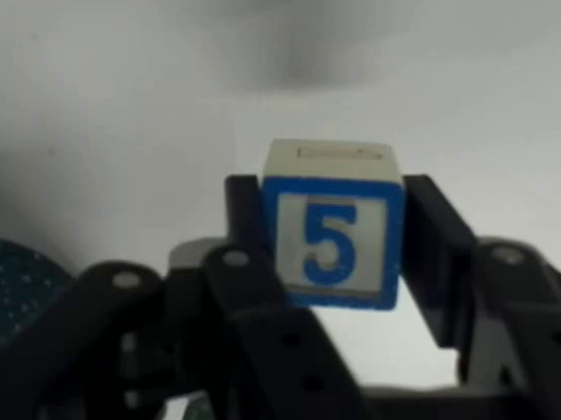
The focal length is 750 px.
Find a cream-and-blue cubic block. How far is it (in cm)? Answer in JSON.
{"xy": [334, 245], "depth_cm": 15.6}
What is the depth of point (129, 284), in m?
0.117
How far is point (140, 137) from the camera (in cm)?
23.9
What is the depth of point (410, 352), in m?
0.251
